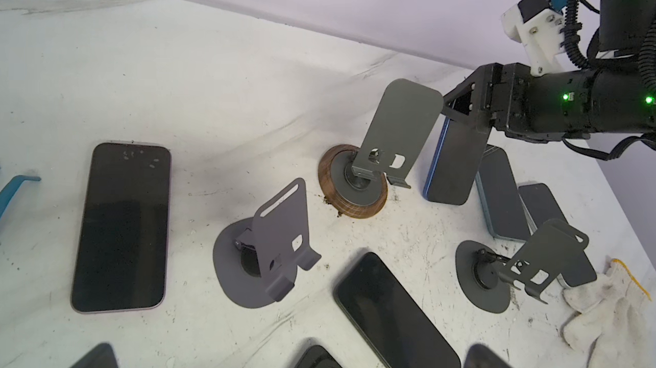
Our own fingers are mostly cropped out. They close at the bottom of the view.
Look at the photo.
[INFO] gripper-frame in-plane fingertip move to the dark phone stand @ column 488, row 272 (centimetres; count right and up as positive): (24, -22)
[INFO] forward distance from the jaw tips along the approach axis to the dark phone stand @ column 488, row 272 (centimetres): 27
